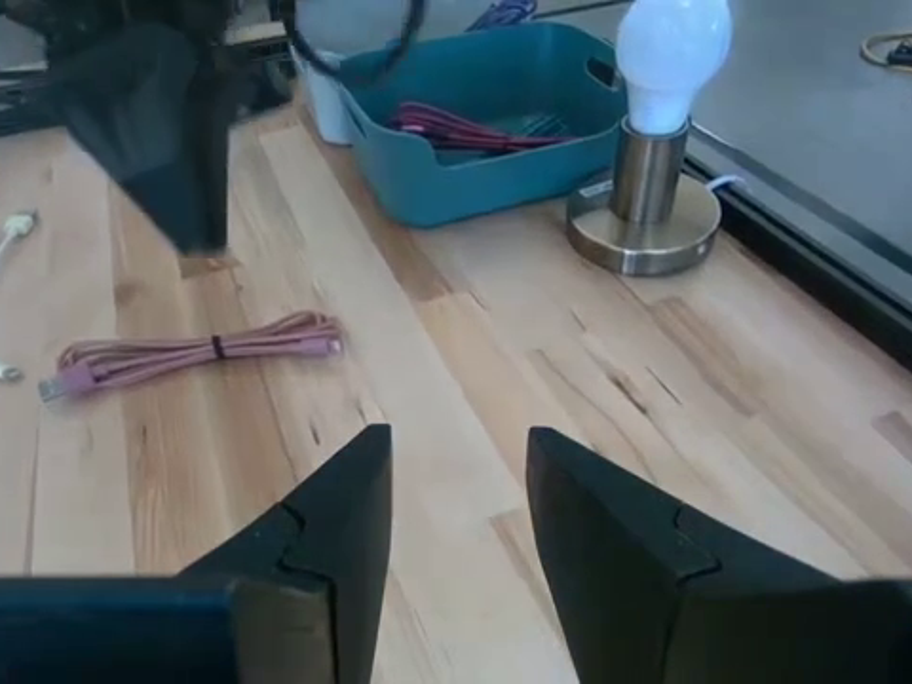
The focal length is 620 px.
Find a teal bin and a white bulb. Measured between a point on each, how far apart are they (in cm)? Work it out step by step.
Teal bin: at (521, 76), depth ~ 51.3 cm
White bulb: at (673, 40), depth ~ 31.5 cm
Offset in the image plane ~ 7.8 cm
Depth offset = 51.3 - 31.5 = 19.8 cm
Straight-line distance = sqrt(offset in the image plane**2 + depth offset**2) = sqrt(7.8**2 + 19.8**2) = 21.3 cm
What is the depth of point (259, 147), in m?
0.53
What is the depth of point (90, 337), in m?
0.38
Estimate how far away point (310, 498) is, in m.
0.08
